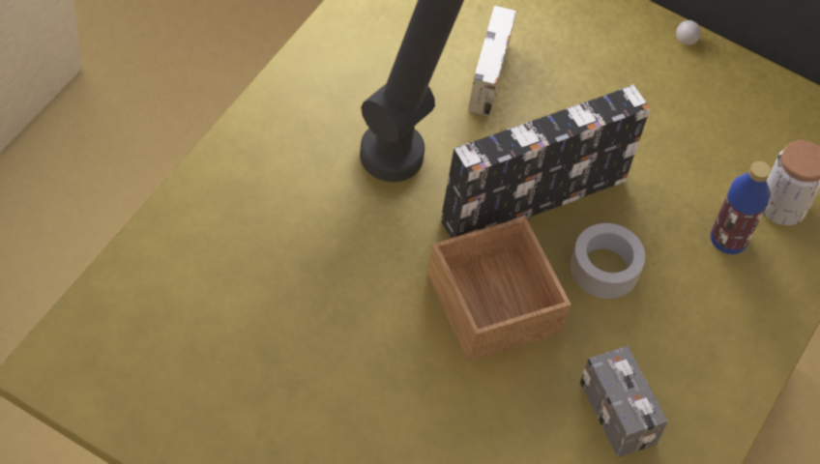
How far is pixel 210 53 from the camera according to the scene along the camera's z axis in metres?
3.913

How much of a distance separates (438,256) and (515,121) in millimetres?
375

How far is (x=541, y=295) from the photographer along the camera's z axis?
255.3 cm

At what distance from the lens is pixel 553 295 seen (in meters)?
2.504

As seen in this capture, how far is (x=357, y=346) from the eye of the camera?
98.08 inches

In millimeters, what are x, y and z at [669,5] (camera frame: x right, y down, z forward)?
(472, -412, 2959)

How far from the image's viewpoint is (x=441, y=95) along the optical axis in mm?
2776

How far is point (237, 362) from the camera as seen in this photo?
2.458 metres

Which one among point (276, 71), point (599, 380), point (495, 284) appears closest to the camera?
point (599, 380)

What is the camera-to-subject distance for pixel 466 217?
2550 millimetres

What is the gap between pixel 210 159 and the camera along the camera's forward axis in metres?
2.660

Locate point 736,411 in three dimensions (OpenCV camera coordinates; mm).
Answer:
(499, 274, 2487)

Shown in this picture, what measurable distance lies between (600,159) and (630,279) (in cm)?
20.3

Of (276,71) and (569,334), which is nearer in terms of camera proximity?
(569,334)

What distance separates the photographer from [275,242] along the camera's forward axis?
2.583 metres

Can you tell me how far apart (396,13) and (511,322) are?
69.9 centimetres

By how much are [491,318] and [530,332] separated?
0.076 metres

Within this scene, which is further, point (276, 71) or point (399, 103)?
point (276, 71)

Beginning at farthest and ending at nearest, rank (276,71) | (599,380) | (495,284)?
1. (276,71)
2. (495,284)
3. (599,380)

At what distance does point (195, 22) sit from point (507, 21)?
1388mm

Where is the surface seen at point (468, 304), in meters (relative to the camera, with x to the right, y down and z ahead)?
(0.092, 0.114, 2.546)

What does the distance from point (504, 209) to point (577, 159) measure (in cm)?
14.0
